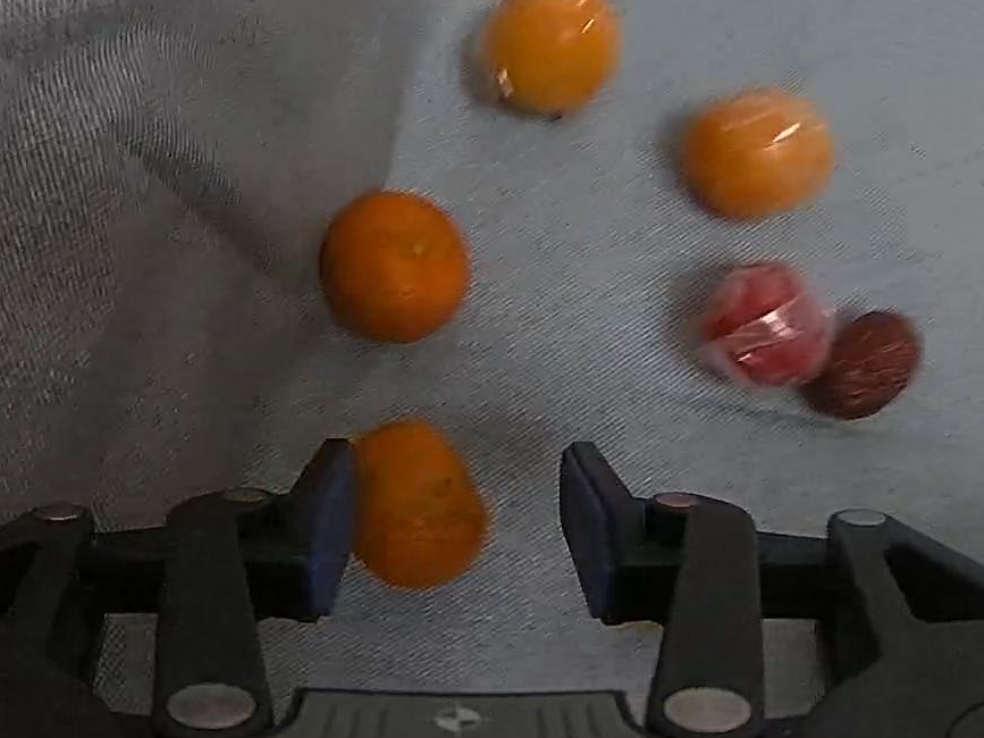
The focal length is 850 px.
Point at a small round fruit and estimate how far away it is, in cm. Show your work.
Pixel: (390, 258)
Endpoints: (395, 191), (395, 342)
Apparent span = 342 − 191 = 151 px
Real span ≈ 3.7 cm
Distance = focal length × real span ÷ apparent span = 850 × 3.7 ÷ 151 = 20.8 cm
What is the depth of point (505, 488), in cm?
20.2
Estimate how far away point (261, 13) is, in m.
0.157
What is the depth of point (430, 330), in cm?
21.2
